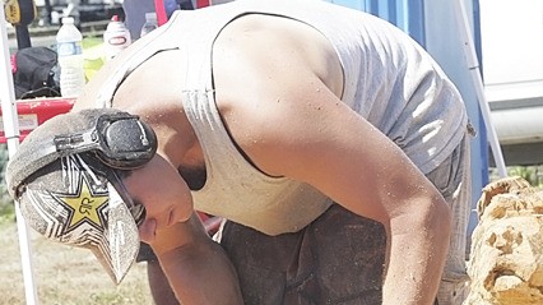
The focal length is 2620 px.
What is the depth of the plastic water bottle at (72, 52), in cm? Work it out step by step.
Edge pixels: (67, 15), (73, 98)
Physical size ≈ 36.2 cm
Apparent size = √((73 − 67)² + (98 − 15)²) = 83 px
Distance from the camera = focal length × physical size / apparent size = 2620 × 36.2 / 83 = 1142.7 cm
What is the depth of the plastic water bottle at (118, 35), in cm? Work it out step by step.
Edge pixels: (114, 15), (113, 57)
Physical size ≈ 18.8 cm
Apparent size = √((114 − 113)² + (57 − 15)²) = 42 px
Distance from the camera = focal length × physical size / apparent size = 2620 × 18.8 / 42 = 1172.8 cm
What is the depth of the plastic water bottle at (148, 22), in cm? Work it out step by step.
Edge pixels: (154, 11), (140, 36)
Physical size ≈ 13.9 cm
Apparent size = √((154 − 140)² + (36 − 11)²) = 29 px
Distance from the camera = focal length × physical size / apparent size = 2620 × 13.9 / 29 = 1255.8 cm
